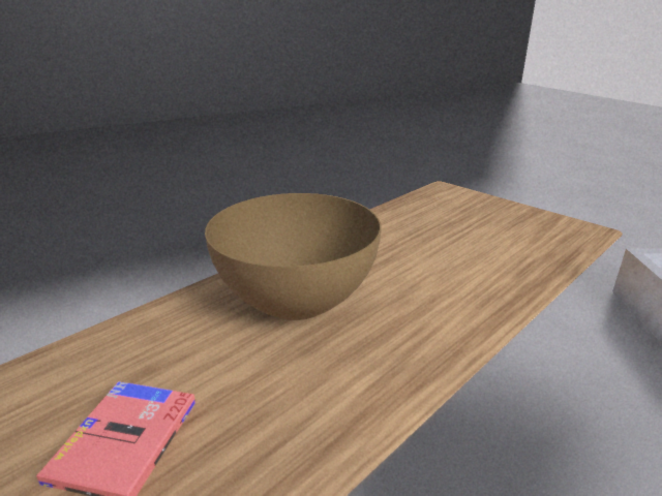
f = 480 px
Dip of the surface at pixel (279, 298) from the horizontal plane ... 69 deg
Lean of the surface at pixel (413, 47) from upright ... 0 deg
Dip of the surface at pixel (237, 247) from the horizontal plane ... 64 deg
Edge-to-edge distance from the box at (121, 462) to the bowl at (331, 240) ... 6.3 centimetres
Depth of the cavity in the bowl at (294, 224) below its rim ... 5.7 centimetres
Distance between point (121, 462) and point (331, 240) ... 20.6 centimetres
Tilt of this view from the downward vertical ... 63 deg
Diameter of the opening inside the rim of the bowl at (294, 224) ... 11.2 centimetres
